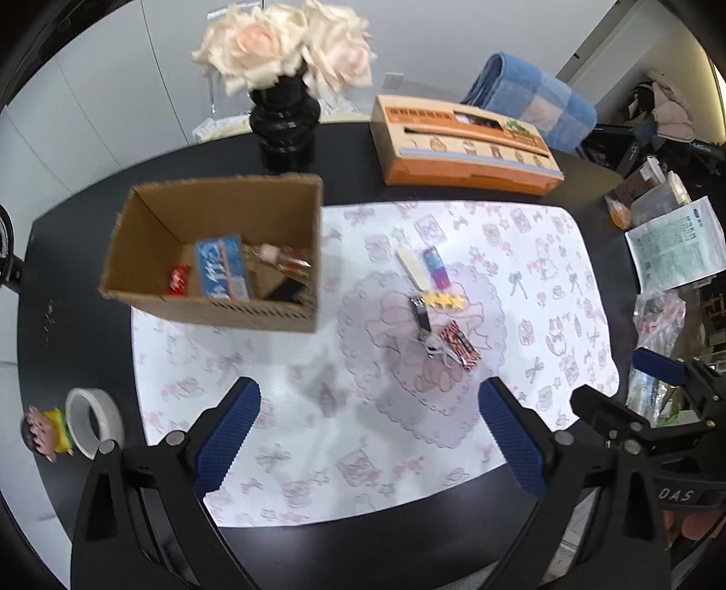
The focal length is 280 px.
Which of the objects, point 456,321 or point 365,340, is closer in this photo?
point 365,340

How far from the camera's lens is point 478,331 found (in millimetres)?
353

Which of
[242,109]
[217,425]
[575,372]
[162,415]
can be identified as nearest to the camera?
[217,425]

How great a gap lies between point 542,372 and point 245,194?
1.475 feet

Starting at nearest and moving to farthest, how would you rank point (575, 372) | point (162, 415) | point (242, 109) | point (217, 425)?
point (217, 425) → point (162, 415) → point (575, 372) → point (242, 109)

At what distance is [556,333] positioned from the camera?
38.0 centimetres

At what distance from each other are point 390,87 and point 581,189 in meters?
0.974

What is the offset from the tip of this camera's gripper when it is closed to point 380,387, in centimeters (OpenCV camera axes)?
(1.3, 6.7, 18.3)

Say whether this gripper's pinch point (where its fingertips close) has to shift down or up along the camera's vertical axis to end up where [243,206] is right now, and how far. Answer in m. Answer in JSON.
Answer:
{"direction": "up", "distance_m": 0.124}

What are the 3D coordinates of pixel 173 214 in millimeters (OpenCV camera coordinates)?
(-209, -91, 232)

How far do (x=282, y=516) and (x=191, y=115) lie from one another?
1.397 m

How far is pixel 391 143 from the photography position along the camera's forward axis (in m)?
0.322

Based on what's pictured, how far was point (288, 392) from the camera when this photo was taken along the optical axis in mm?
293

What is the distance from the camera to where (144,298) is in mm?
166

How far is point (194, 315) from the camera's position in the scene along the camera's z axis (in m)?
0.227

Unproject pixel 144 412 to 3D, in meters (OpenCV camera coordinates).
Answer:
(-0.287, 0.143, 0.247)

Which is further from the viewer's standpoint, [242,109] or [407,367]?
[242,109]

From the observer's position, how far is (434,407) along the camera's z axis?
12.56 inches

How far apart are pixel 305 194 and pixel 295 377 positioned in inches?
7.71

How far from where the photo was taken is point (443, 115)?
35.1 cm

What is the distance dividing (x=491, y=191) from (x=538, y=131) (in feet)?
1.611

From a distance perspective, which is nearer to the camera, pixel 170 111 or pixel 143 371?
pixel 143 371

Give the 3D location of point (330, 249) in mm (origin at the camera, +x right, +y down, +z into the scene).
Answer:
(-49, -63, 341)

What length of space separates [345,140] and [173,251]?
302mm

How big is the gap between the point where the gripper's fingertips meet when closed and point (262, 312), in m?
0.112

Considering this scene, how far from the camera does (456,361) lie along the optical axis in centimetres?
33.5

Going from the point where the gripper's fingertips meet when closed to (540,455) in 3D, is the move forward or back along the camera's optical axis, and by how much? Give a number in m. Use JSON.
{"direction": "back", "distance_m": 0.069}
